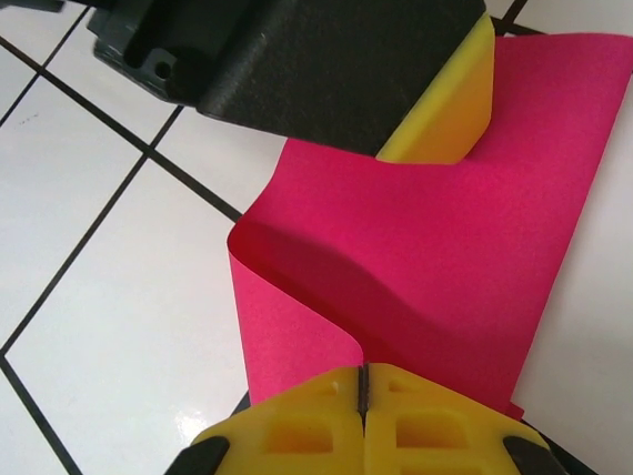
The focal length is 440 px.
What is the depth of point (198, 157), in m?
0.168
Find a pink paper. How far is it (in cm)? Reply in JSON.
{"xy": [420, 269], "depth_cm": 12.3}
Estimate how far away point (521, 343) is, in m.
0.110
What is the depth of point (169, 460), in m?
0.135
